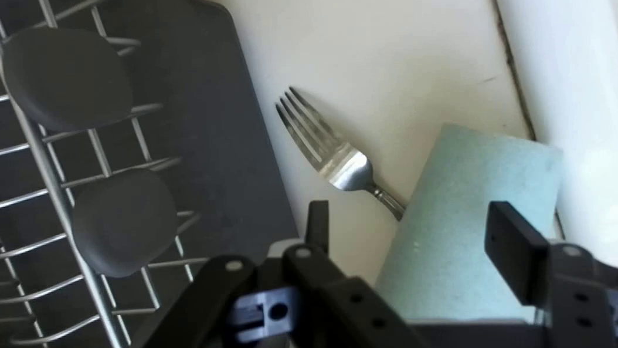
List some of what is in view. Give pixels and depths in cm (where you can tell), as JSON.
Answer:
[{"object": "counter", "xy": [363, 37], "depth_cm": 23.8}, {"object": "fork", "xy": [346, 166], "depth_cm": 25.3}, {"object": "pale blue cup", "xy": [469, 218], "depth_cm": 17.2}, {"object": "dark wire dish rack", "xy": [47, 154]}]

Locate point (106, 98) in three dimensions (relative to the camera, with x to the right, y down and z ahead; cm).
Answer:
(-8.6, -3.2, 18.9)

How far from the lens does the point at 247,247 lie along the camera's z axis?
10.99 inches

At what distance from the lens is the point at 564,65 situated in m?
0.20

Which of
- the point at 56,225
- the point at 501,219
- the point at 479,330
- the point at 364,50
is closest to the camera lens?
the point at 479,330

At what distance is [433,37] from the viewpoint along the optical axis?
8.86 inches

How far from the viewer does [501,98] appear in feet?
0.73

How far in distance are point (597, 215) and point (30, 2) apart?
33.6 cm

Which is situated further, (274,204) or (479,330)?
(274,204)

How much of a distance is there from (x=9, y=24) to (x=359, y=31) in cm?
21.2

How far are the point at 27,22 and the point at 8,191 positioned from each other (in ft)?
0.42

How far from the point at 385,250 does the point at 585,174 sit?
11.9 centimetres

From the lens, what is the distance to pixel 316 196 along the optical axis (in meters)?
0.28

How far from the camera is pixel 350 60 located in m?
0.24

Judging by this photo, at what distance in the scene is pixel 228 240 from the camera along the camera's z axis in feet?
0.92

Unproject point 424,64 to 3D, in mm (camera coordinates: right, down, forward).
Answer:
(63, -59, 230)

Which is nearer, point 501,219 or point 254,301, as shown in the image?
point 254,301

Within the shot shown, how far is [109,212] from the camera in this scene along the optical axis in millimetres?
174
